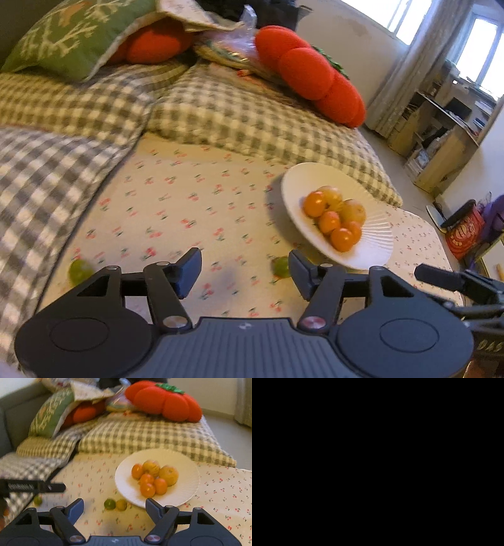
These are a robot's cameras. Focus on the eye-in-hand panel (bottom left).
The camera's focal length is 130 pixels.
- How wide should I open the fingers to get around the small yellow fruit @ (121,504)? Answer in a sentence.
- The span of the small yellow fruit @ (121,504) from edge to edge is 2.6 centimeters.
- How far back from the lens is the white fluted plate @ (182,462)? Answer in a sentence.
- From the viewpoint of this photo, the white fluted plate @ (182,462) is 32.5 centimeters away.
